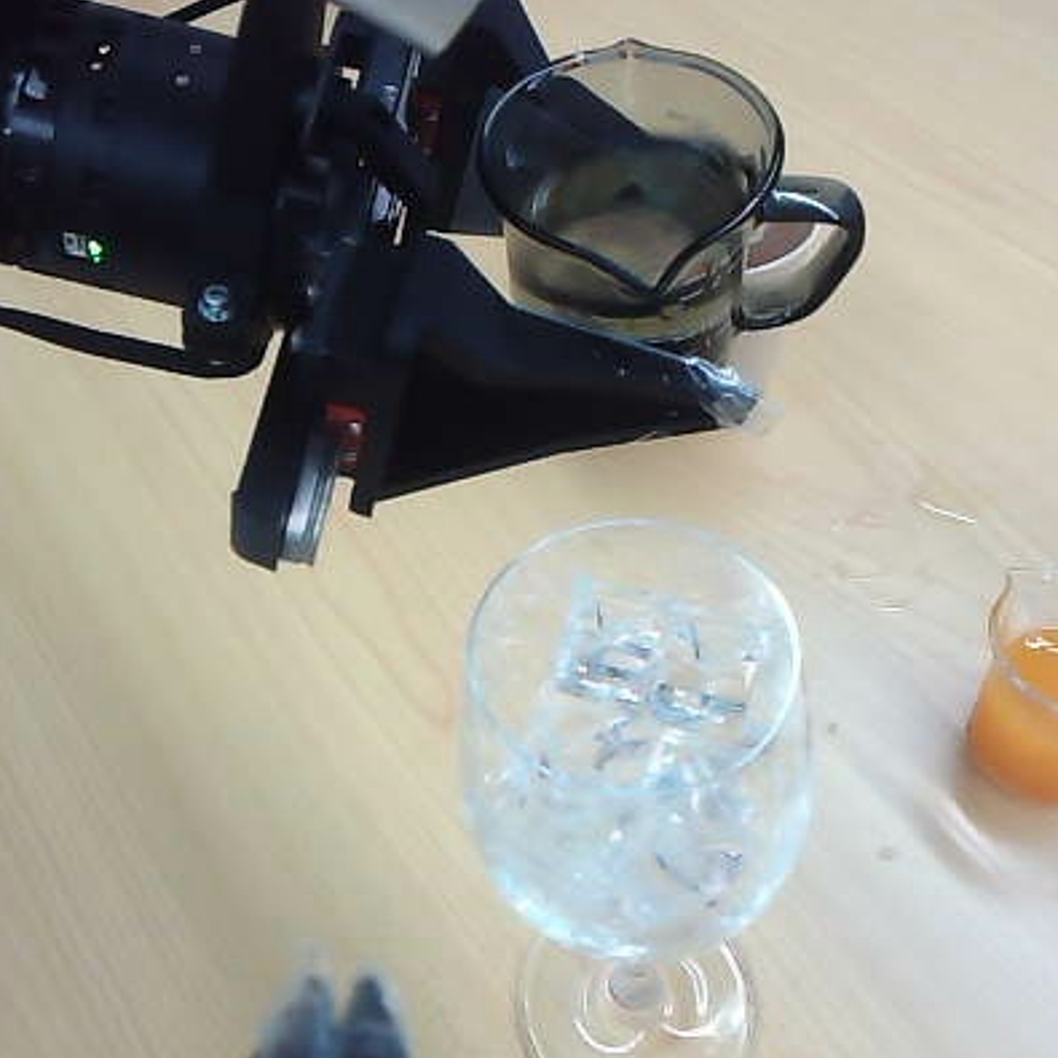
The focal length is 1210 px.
width of the cup @ (x=630, y=162) in cm?
5.7 centimeters.
The cup @ (x=630, y=162): how long in cm?
8.2 centimeters.
Give me the range from the camera to the cup @ (x=630, y=162). Answer in cm.
25.2 centimeters.
